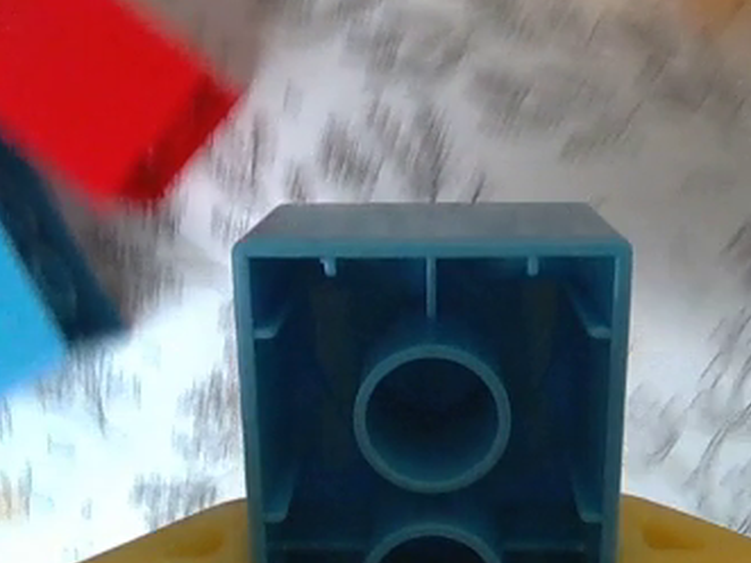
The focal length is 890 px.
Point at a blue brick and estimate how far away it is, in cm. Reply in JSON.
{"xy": [434, 353], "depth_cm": 7.6}
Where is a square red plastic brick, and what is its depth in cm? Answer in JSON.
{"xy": [71, 71], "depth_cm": 15.5}
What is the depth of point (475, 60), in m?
0.186
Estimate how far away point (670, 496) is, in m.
0.182
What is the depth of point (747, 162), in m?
0.184
